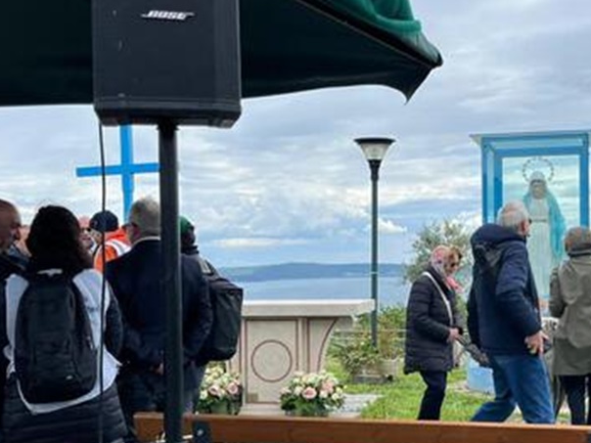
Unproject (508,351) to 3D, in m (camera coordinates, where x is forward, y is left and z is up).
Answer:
(6.03, -1.27, -0.78)

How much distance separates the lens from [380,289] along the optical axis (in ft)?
44.0

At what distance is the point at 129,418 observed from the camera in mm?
4607

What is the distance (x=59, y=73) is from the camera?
4.84 m

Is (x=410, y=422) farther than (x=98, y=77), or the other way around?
(x=410, y=422)

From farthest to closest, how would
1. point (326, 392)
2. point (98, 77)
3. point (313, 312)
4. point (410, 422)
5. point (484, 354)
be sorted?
point (313, 312) → point (484, 354) → point (326, 392) → point (410, 422) → point (98, 77)

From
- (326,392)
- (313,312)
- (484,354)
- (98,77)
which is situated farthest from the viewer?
(313,312)

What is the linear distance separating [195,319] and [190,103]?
2.50 m

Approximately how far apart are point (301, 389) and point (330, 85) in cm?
139

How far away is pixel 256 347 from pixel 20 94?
13.1 ft

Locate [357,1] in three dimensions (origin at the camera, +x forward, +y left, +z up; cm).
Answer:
(320, -19, 69)

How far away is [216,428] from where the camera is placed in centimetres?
374

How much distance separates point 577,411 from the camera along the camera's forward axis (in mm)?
6812

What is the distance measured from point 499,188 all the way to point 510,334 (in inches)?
147

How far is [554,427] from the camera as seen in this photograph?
328 centimetres

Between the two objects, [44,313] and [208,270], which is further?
[208,270]

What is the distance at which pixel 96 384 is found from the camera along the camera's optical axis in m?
3.88

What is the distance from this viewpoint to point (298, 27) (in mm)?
4220

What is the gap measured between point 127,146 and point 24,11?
3731 millimetres

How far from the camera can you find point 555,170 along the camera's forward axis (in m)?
9.40

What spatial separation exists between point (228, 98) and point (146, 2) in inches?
10.5

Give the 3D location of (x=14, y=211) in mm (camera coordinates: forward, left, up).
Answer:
(4283, 1127, 42)
